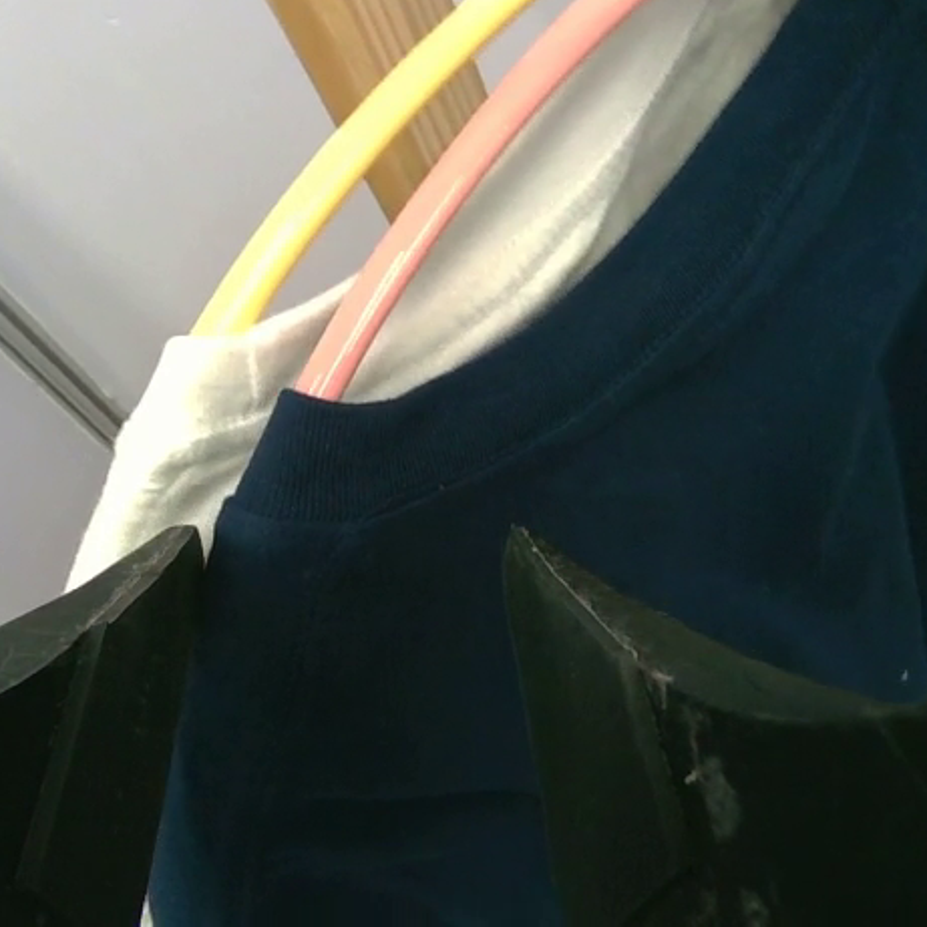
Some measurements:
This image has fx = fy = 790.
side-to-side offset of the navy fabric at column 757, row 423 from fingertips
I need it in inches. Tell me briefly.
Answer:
3.7 inches to the right, more or less.
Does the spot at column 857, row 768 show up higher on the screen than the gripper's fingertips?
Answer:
No.
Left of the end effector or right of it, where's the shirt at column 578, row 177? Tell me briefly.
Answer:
Right, as far as I can tell.
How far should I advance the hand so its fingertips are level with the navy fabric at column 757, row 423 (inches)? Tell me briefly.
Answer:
1.6 inches more.
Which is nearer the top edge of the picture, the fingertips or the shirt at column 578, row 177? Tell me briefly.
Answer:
The shirt at column 578, row 177 is nearer the top of the picture than the fingertips.
